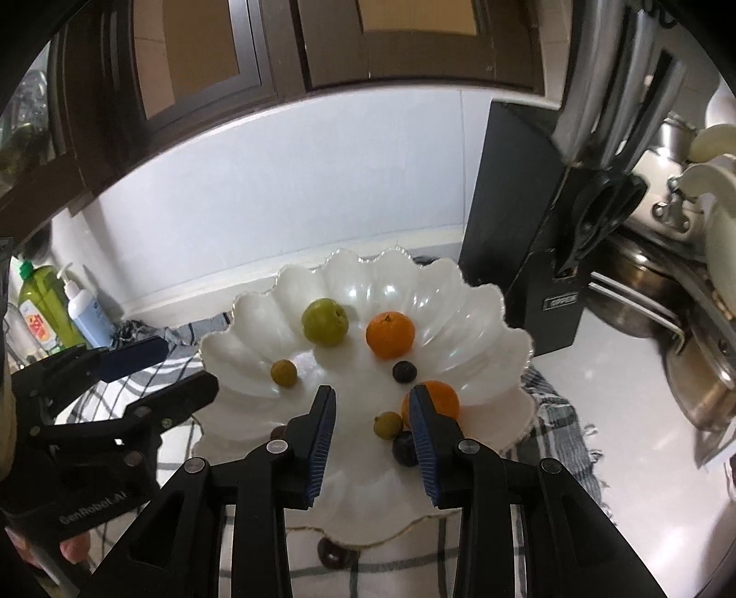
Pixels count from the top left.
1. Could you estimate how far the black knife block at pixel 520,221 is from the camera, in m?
0.19 m
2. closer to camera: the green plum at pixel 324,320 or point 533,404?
Point 533,404
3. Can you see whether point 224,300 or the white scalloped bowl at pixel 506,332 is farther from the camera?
Point 224,300
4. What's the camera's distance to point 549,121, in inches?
6 in
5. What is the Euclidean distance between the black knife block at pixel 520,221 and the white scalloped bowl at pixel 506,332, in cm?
9 cm
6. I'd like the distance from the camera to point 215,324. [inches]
14 in
